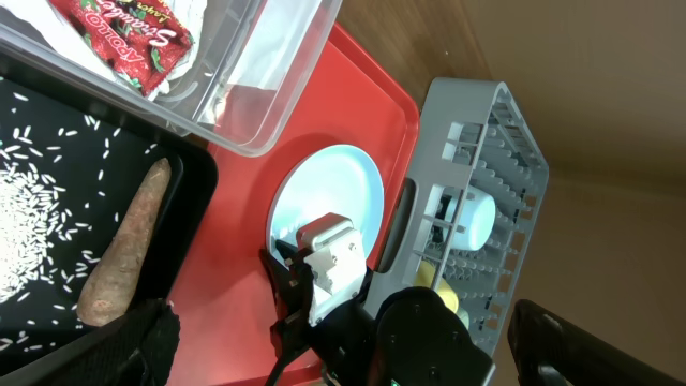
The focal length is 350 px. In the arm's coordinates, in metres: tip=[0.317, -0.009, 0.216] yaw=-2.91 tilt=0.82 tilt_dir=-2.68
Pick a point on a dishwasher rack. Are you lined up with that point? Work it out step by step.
Dishwasher rack: at (477, 150)
Spot straight below the gripper: (111, 175)
Gap right in the image ≈ 0.412 m
Gap up in the image ≈ -0.015 m, after correcting for the viewing angle (in raw pixels, the point is above the landing spot)
Image right, in the arm's axes = (cos(yaw), sin(yaw)) = (cos(-2.91), sin(-2.91)) = (-0.973, -0.230)
Image up, in the arm's axes = (-sin(yaw), cos(yaw)) = (0.230, -0.973)
Move = gap right × image right + gap up × image up = 0.412 × (-0.973, -0.230) + (-0.015) × (0.230, -0.973) = (-0.404, -0.080) m
Target = tip + move = (0.317, -0.009) + (-0.404, -0.080) = (-0.087, -0.089) m
Distance to move = √((-0.404)² + (-0.080)²) = 0.412 m
Lined up (within 0.02 m)? 0.412 ≥ 0.02, so no
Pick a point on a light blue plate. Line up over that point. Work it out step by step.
Light blue plate: at (332, 183)
Spot straight below the gripper: (111, 175)
Gap right in the image ≈ 0.223 m
Gap up in the image ≈ -0.046 m
Image right, in the arm's axes = (cos(yaw), sin(yaw)) = (cos(-2.91), sin(-2.91)) = (-0.973, -0.230)
Image up, in the arm's axes = (-sin(yaw), cos(yaw)) = (0.230, -0.973)
Move = gap right × image right + gap up × image up = 0.223 × (-0.973, -0.230) + (-0.046) × (0.230, -0.973) = (-0.228, -0.007) m
Target = tip + move = (0.317, -0.009) + (-0.228, -0.007) = (0.089, -0.016) m
Distance to move = √((-0.228)² + (-0.007)²) = 0.228 m
Already lined up (within 0.02 m)? 0.228 ≥ 0.02, so no
